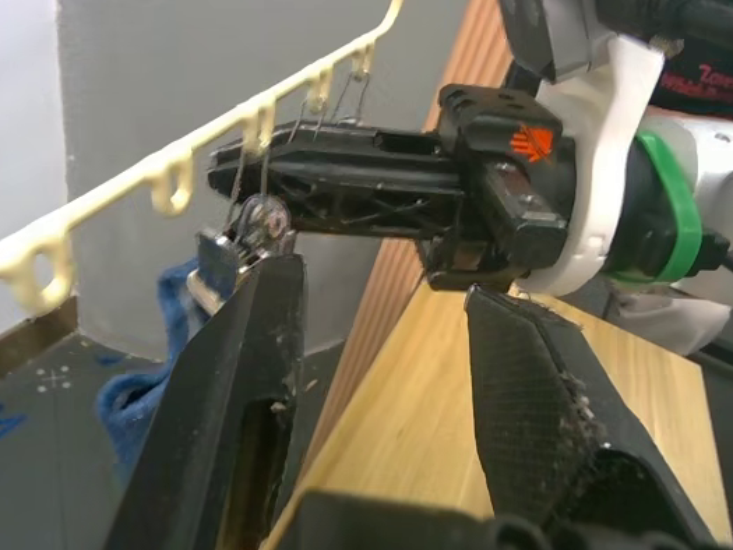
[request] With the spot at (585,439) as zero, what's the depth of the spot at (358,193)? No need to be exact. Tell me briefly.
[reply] I'd say 8 centimetres.
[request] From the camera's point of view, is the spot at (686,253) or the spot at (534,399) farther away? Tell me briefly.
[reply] The spot at (686,253) is further away.
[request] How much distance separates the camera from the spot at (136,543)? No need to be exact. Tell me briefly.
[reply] 5 centimetres or so.
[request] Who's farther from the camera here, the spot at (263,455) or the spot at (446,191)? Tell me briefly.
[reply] It's the spot at (446,191).
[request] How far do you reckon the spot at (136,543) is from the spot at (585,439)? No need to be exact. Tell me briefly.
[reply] Best guess: 5 centimetres.
